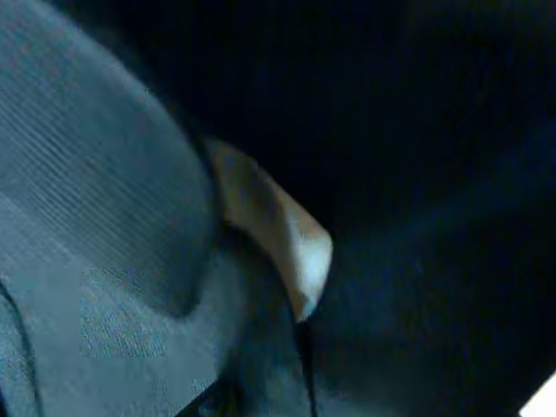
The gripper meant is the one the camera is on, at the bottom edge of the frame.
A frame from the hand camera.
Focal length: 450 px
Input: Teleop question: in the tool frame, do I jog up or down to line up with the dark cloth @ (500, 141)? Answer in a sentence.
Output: For pointing at the dark cloth @ (500, 141), the required vertical shift in the gripper's own frame is up.
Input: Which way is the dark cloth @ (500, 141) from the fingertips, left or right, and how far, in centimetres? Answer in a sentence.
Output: Measured left/right from the fingertips, the dark cloth @ (500, 141) sits 2.8 cm right.
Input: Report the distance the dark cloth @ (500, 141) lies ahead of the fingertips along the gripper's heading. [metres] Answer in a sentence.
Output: The axial distance from the jaws to the dark cloth @ (500, 141) is 0.008 m.
